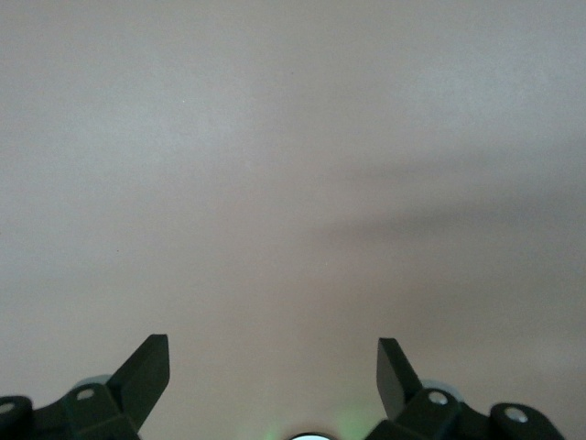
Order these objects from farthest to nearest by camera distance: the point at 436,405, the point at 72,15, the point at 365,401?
the point at 365,401 → the point at 72,15 → the point at 436,405

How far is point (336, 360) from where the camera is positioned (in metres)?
0.639

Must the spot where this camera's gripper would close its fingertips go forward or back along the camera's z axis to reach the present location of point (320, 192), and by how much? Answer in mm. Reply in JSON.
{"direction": "forward", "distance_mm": 408}

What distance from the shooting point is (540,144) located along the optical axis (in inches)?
22.02

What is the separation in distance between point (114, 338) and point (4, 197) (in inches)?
11.52

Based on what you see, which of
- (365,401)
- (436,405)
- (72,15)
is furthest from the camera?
(365,401)

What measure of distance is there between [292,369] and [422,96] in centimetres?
51.1

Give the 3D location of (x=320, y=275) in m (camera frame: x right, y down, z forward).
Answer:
(0.042, 0.087, 0.603)

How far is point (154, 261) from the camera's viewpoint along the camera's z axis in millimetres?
593

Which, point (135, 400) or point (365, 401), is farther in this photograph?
point (365, 401)

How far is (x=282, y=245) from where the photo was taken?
590 millimetres

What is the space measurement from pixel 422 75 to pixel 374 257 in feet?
0.963

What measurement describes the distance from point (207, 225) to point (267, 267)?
0.397 ft

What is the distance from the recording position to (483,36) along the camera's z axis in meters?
0.523

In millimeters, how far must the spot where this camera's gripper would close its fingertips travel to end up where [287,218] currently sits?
423

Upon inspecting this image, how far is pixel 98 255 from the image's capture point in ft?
1.933

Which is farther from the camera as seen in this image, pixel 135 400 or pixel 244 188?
pixel 244 188

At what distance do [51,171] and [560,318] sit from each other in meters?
0.898

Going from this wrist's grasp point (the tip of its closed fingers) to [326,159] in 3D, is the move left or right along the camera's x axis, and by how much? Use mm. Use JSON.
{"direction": "right", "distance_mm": 59}

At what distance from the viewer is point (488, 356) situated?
2.102ft

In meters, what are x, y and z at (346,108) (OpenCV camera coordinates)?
(0.078, -0.177, 0.544)

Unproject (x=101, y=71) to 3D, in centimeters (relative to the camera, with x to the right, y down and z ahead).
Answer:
(-29.2, -22.7, 52.7)

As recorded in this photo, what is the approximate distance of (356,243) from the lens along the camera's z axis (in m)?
0.592

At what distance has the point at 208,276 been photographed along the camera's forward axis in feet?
1.970

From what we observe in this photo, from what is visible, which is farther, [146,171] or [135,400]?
[146,171]

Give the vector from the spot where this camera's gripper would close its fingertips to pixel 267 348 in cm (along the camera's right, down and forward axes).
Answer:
(-4.0, 16.0, 46.8)

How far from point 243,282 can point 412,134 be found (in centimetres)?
36.6
